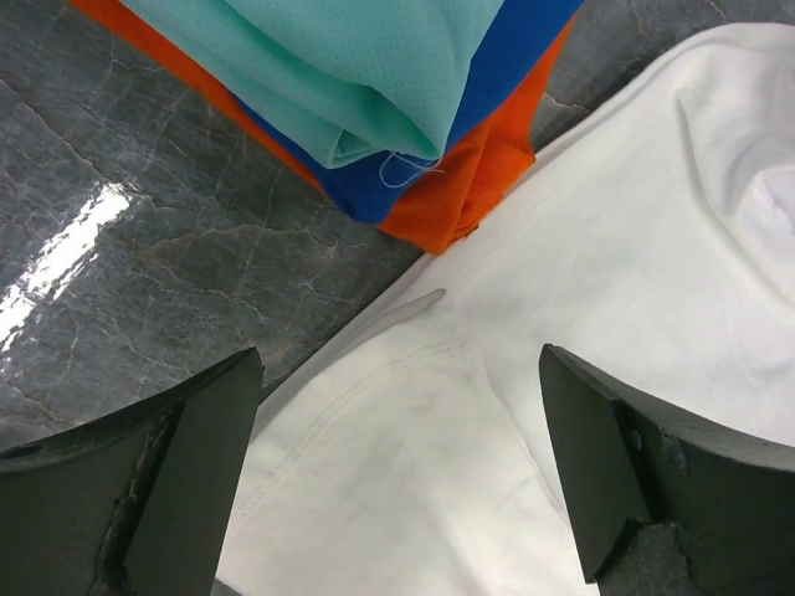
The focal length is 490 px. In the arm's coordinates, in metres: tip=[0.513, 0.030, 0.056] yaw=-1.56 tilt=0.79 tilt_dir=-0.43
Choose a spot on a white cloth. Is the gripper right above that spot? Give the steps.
White cloth: at (390, 481)
Where the gripper would land: (358, 331)
Error right in the image: about 0.014 m
Error up in the image: about -0.068 m
Image right, in the arm's axes = (cos(yaw), sin(yaw)) = (cos(-1.56), sin(-1.56)) = (0.011, -1.000)
Image up, in the arm's axes = (-sin(yaw), cos(yaw)) = (1.000, 0.011)
Move = error right * image right + error up * image up = 0.014 * (0.011, -1.000) + (-0.068) * (1.000, 0.011) = (-0.068, -0.015) m
New position = tip + move = (0.513, 0.030) + (-0.068, -0.015) = (0.445, 0.015) m
Length of the move = sqrt((-0.068)^2 + (-0.015)^2) = 0.070 m
Lined up (within 0.02 m)? 0.070 >= 0.02, so no
